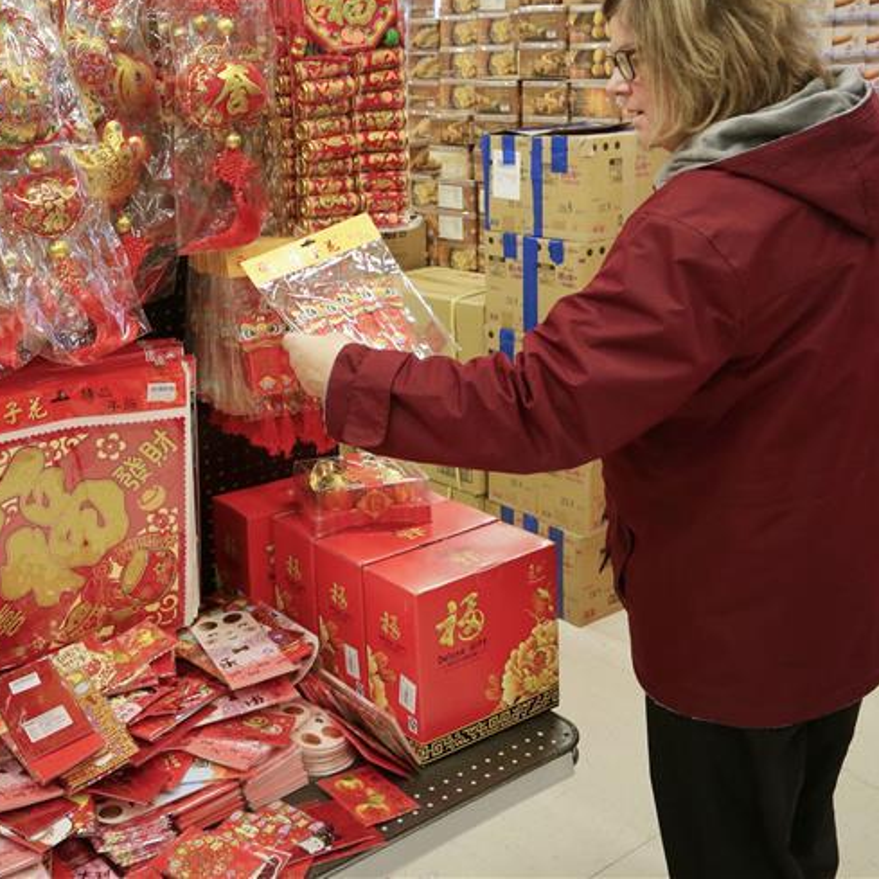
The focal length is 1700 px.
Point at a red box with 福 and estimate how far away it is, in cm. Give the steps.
Position in the image: (462, 637)
Endpoints: (417, 759), (506, 525)
Span in the image = sqrt((506 - 417)^2 + (759 - 525)^2) = 250 px
Physical span ≈ 36.0 cm
Depth = focal length * physical span / span in the image = 1700 * 36.0 / 250 = 244.8 cm
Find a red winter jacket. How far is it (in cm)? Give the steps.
Position in the image: (721, 425)
Endpoints: (700, 171), (754, 721)
Span in the image = sqrt((754 - 700)^2 + (721 - 171)^2) = 553 px
Physical span ≈ 73.2 cm
Depth = focal length * physical span / span in the image = 1700 * 73.2 / 553 = 225.0 cm
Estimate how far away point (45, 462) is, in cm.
238.2
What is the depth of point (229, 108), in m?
2.452
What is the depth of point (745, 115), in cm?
223.9
